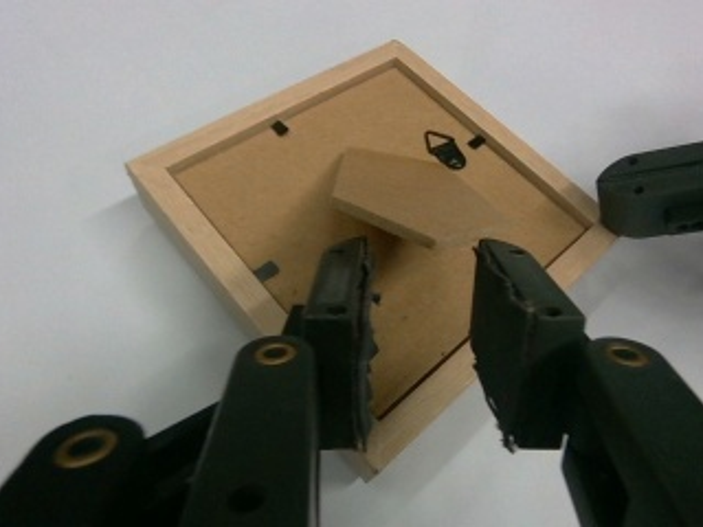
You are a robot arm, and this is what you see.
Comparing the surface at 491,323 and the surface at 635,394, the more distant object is the surface at 491,323.
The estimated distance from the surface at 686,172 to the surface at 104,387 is 186 mm.
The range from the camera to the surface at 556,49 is 257 mm.
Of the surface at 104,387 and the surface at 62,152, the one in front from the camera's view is the surface at 104,387.
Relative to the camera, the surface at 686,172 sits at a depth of 133 mm.
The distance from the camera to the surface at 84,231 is 175 mm.
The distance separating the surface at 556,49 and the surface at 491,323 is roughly 229 mm.
